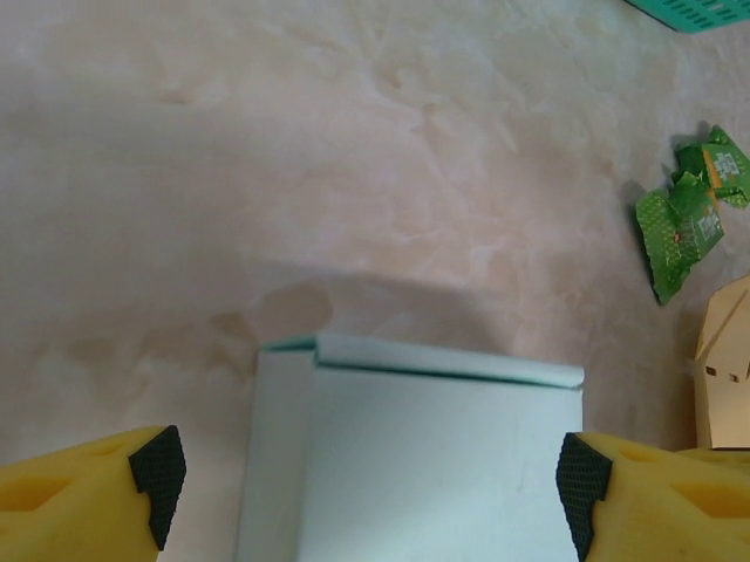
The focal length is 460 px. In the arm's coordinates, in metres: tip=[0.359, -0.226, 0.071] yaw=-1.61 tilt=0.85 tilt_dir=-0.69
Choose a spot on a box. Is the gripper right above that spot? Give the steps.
Box: at (434, 457)
Spot straight below the gripper: (333, 443)
Offset right in the picture ≈ 0.030 m
Offset up in the picture ≈ -0.005 m
Picture right, in the arm's axes = (cos(yaw), sin(yaw)) = (cos(-1.61), sin(-1.61)) = (-0.039, -0.999)
Picture up, in the arm's axes = (-sin(yaw), cos(yaw)) = (0.999, -0.039)
Move = offset right × picture right + offset up × picture up = 0.030 × (-0.039, -0.999) + (-0.005) × (0.999, -0.039) = (-0.006, -0.030) m
Goal = tip + move = (0.359, -0.226) + (-0.006, -0.030) = (0.353, -0.256) m
Distance to move = √((-0.006)² + (-0.030)²) = 0.031 m
Lined up (within 0.02 m)? 0.031 ≥ 0.02, so no
